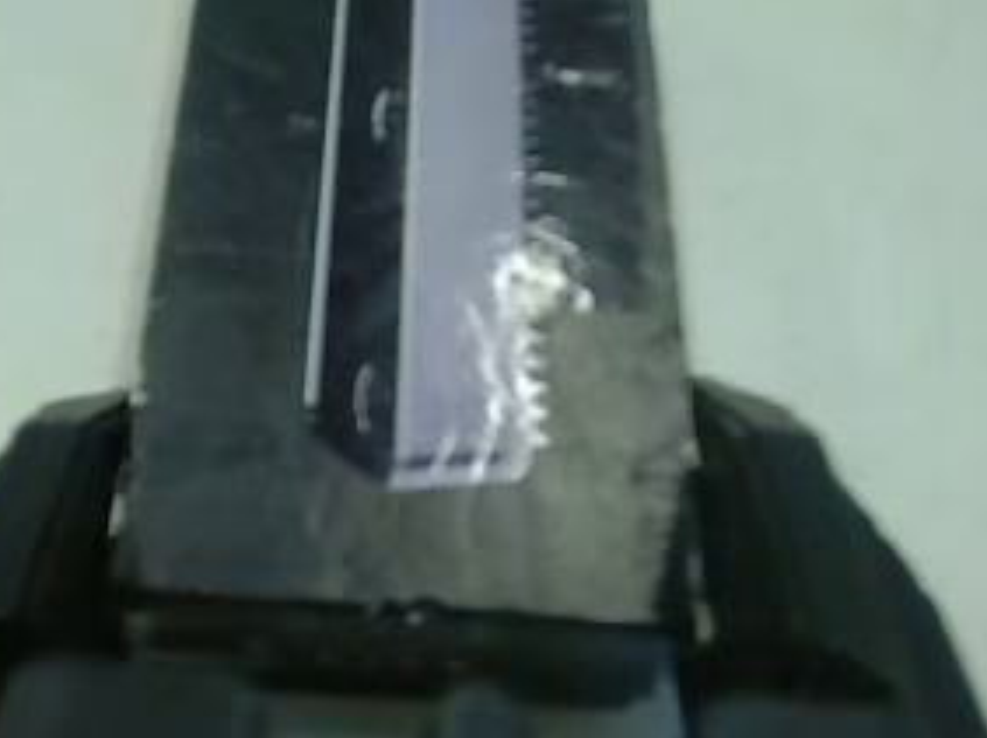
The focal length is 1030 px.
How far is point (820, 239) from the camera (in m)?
0.152
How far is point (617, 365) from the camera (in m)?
0.104
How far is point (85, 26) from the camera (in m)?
0.160
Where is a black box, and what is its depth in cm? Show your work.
Location: (411, 396)
Endpoints: (168, 189), (670, 239)
Apparent size = sqrt((670 - 168)^2 + (239 - 189)^2) = 504 px
Physical size ≈ 5.4 cm
Distance = focal length * physical size / apparent size = 1030 * 5.4 / 504 = 11.0 cm
